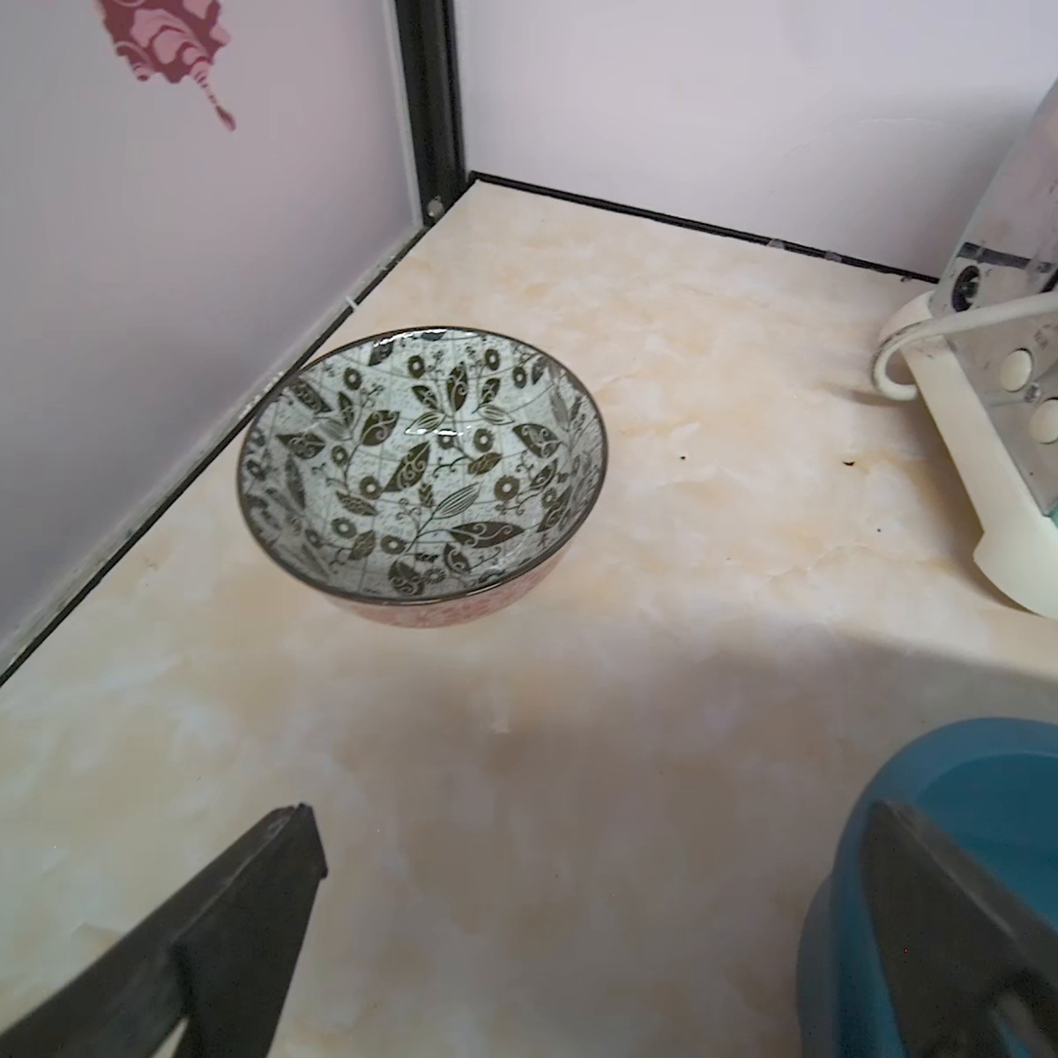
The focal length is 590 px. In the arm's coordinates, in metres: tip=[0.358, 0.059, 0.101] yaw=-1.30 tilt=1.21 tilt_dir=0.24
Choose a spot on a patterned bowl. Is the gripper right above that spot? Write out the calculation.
Patterned bowl: pixel (422, 465)
Going straight down, the gripper lands at: (560, 939)
Gap right in the picture: about -0.061 m
Gap up in the picture: about 0.149 m
Picture right, in the arm's axes = (cos(yaw), sin(yaw)) = (cos(-1.30), sin(-1.30)) = (0.267, -0.964)
Picture up, in the arm's axes = (-sin(yaw), cos(yaw)) = (0.964, 0.267)
Move = gap right * picture right + gap up * picture up = -0.061 * (0.267, -0.964) + 0.149 * (0.964, 0.267) = (0.127, 0.099) m
Target = tip + move = (0.358, 0.059) + (0.127, 0.099) = (0.485, 0.158) m
Length of the move = sqrt(0.127^2 + 0.099^2) = 0.161 m
Lined up (within 0.02 m)? 0.161 >= 0.02, so no
